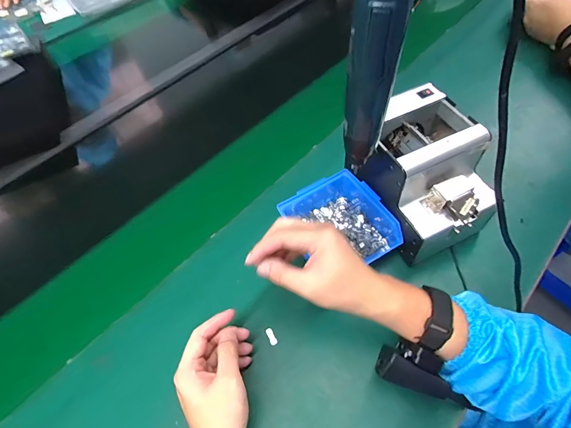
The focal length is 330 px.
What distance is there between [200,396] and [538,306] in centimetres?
125.2

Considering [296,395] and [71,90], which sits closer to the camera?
[296,395]

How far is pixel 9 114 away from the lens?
32.02 inches

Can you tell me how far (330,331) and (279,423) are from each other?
0.381ft

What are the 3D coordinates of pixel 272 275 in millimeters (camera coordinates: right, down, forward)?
(-12, 61, 335)

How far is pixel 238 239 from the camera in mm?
517

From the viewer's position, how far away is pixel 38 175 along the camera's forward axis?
1.512m

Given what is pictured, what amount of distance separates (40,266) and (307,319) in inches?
62.99

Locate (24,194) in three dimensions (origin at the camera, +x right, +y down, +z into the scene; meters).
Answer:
(-1.139, -0.086, 1.492)

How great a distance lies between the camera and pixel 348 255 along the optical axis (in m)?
0.324

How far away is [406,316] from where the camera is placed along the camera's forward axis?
12.87 inches

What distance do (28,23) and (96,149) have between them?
0.602 metres

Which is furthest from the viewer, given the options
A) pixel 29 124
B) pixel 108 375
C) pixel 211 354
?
pixel 29 124

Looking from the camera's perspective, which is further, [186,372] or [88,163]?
[88,163]

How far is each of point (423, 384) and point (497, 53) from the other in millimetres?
696

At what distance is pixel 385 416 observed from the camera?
1.211 feet

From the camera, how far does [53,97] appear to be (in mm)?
861

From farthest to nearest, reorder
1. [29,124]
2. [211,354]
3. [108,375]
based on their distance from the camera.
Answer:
[29,124] → [108,375] → [211,354]

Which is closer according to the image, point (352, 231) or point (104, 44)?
point (352, 231)

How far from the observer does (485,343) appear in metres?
0.323

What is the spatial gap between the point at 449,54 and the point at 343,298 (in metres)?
0.682

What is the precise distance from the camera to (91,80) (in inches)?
60.46

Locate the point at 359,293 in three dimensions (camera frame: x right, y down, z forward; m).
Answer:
(0.072, 0.077, 0.319)
